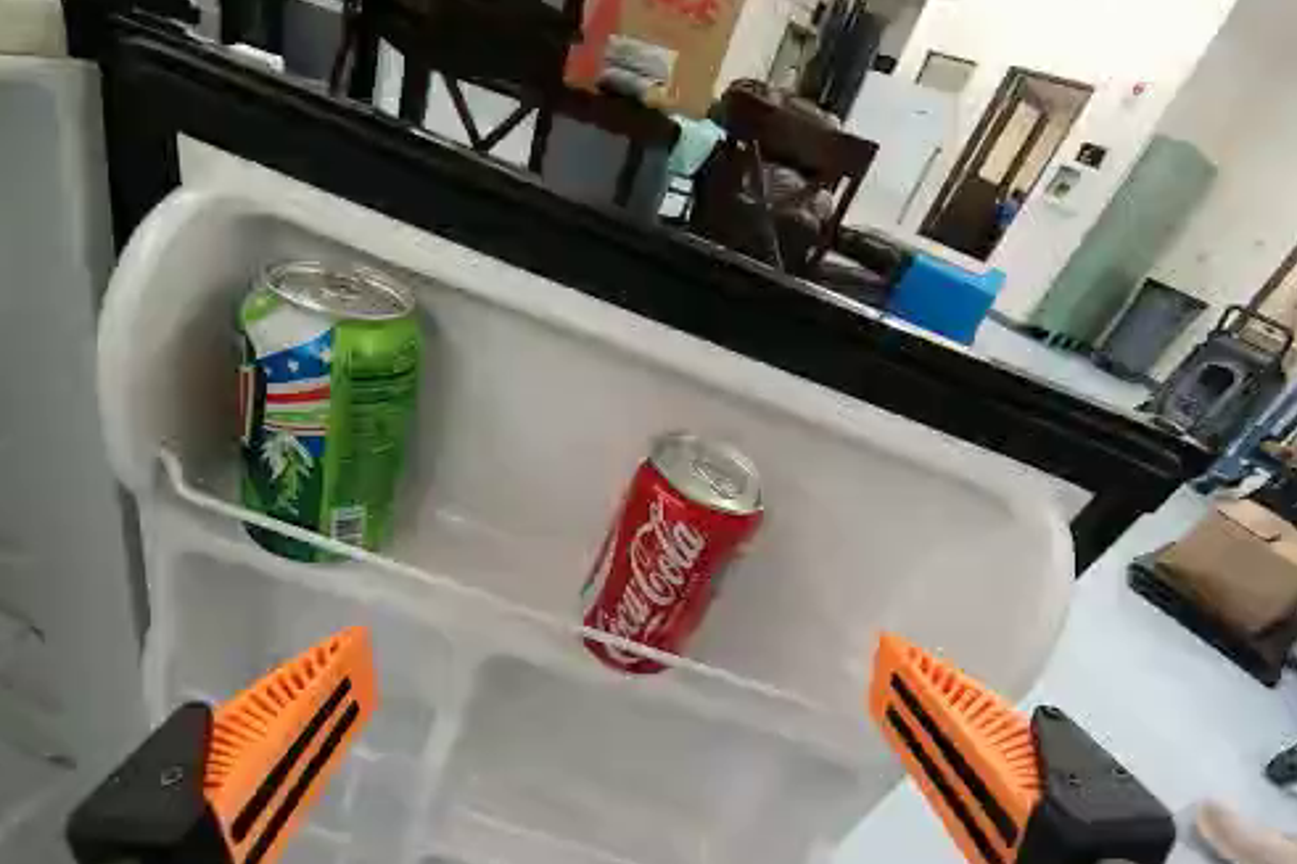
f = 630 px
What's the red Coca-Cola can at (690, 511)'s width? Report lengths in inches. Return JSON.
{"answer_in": 1.9}

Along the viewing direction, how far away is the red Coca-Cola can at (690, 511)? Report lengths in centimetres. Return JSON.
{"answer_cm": 24.1}

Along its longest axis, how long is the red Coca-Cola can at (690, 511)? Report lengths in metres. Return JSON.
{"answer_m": 0.094}

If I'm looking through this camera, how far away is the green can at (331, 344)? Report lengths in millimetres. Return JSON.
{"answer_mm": 222}

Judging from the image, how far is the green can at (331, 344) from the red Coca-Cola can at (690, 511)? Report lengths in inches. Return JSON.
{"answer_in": 5.6}

